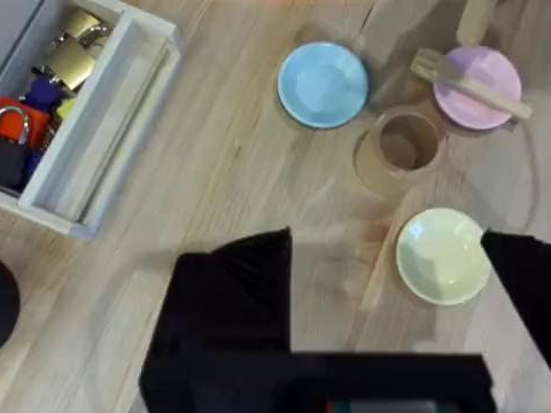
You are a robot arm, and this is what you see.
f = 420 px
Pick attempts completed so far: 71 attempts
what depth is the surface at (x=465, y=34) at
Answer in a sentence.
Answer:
It's 0.386m away.
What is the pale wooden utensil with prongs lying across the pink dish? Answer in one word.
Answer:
Fork
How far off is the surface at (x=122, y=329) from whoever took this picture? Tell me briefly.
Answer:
Looks like 0.337m.
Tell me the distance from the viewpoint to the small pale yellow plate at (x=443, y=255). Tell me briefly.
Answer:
Estimated at 0.345m.
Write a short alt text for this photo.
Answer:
Small pastel dishes and a box of padlocks on wood
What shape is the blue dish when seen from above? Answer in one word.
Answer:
Round
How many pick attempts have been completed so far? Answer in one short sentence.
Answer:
71 pick attempts have been completed so far.
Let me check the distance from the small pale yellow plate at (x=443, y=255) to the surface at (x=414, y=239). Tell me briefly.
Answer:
~0.028m
